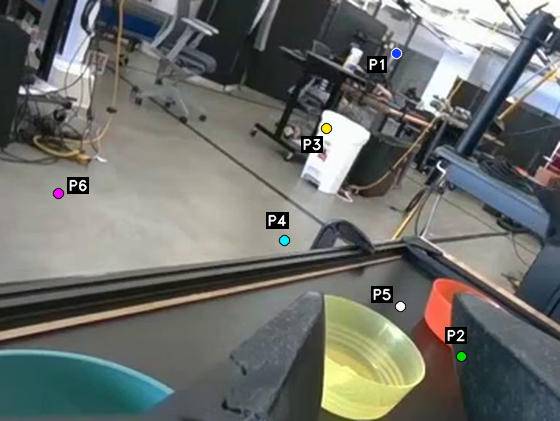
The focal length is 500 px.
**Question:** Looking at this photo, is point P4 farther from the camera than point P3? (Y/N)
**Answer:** N.

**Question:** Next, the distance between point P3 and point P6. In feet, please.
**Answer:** 8.5

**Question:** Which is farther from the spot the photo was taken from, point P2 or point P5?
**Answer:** point P5

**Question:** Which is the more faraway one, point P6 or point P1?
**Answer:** point P1

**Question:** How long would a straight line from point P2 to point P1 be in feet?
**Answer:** 17.2

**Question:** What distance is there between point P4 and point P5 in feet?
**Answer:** 8.3

